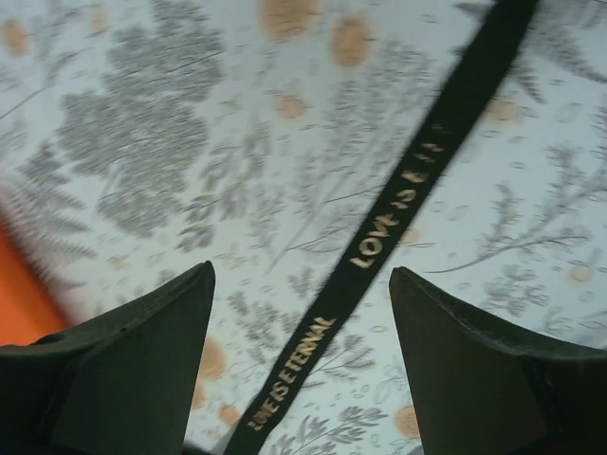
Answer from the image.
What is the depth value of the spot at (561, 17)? roughly 16.4 cm
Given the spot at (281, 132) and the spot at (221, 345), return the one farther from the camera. the spot at (221, 345)
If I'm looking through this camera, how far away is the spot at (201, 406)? roughly 29.6 cm
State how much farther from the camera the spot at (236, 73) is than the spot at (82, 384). roughly 14.7 cm
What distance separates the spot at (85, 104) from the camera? roughly 24.1 cm
